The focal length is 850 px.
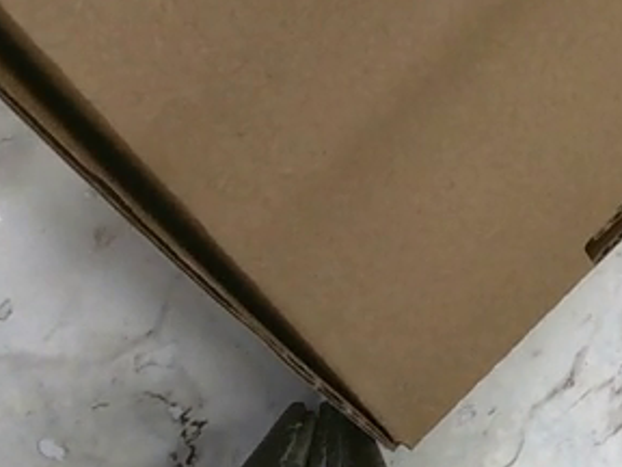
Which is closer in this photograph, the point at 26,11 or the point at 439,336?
the point at 26,11

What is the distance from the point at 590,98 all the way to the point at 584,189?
13 millimetres

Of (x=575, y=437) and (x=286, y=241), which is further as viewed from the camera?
(x=575, y=437)

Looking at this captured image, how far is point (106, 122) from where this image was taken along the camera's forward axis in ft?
0.331

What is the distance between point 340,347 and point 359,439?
0.56 inches

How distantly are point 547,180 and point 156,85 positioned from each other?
5.7 centimetres

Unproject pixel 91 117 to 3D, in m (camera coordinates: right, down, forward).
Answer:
(-0.025, -0.013, 0.102)

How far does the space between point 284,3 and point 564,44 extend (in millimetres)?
41

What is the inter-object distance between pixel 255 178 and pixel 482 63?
0.035 m

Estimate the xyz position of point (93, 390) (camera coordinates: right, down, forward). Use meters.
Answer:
(-0.035, 0.025, 0.137)

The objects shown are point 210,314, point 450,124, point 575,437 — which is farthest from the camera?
point 575,437

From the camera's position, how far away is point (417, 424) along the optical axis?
0.126 meters

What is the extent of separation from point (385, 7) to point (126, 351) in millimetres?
68

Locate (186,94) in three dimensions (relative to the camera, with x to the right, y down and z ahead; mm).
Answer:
(-15, -16, 103)

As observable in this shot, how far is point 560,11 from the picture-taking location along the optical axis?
11.8cm

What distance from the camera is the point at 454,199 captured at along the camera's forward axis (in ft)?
0.390

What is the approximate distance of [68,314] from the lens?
13.4 centimetres

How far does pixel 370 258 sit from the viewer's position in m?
0.116

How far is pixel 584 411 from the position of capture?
0.170 m

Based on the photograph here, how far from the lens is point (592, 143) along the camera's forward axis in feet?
0.408

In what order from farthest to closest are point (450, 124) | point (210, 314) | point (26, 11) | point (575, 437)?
point (575, 437)
point (210, 314)
point (450, 124)
point (26, 11)

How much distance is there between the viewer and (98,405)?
0.452 ft

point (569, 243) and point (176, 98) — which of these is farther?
point (569, 243)
